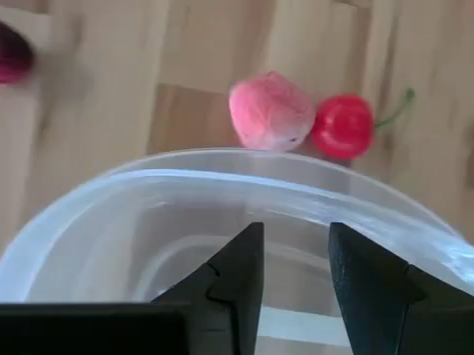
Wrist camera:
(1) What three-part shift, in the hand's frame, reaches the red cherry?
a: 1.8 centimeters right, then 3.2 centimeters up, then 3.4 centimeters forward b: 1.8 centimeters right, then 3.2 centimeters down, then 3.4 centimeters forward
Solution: a
